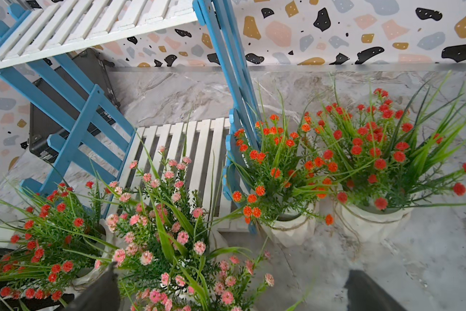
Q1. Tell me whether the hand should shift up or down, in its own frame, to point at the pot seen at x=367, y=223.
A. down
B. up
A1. A. down

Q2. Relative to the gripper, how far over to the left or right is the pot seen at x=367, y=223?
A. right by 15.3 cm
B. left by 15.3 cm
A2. A. right by 15.3 cm

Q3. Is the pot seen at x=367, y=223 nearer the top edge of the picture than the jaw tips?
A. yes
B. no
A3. A. yes

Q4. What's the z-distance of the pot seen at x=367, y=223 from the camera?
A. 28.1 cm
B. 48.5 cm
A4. A. 28.1 cm

